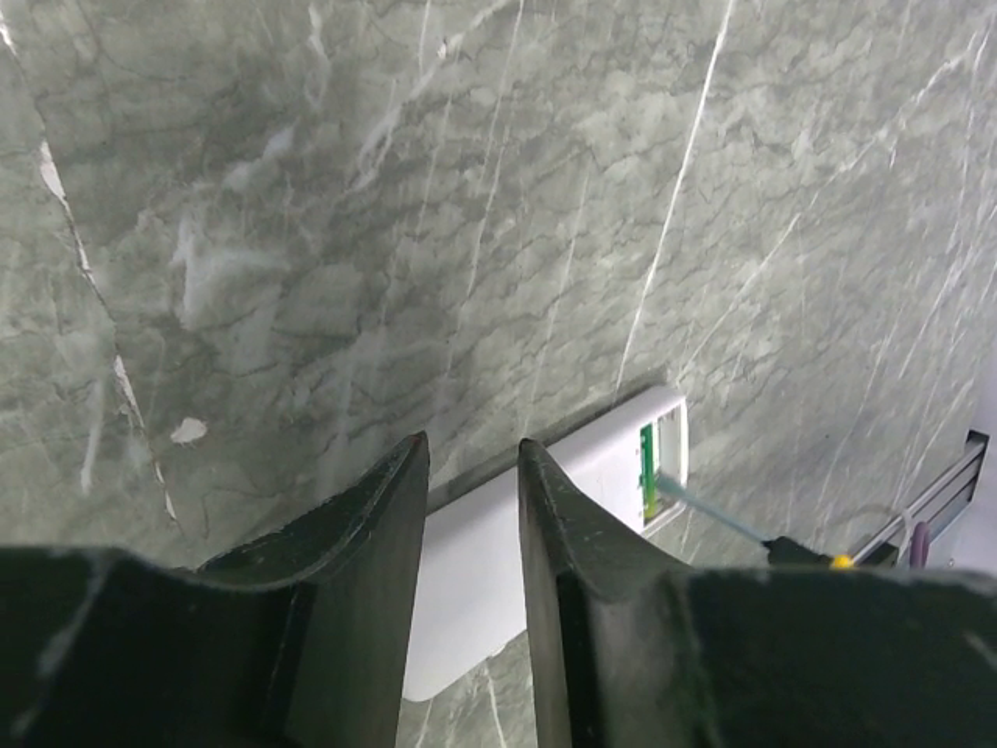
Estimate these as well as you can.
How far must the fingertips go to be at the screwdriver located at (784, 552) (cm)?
roughly 12.9 centimetres
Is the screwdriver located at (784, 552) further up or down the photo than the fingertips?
down
